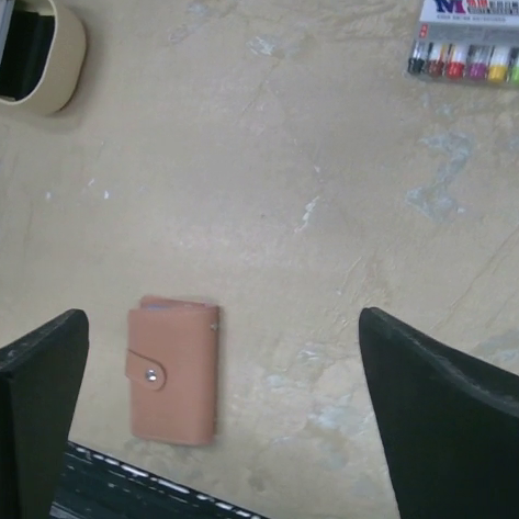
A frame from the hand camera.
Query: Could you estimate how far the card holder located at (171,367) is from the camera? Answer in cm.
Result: 37.4 cm
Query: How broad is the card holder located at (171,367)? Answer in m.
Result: 0.075 m
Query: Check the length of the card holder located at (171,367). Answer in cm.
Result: 11.2 cm
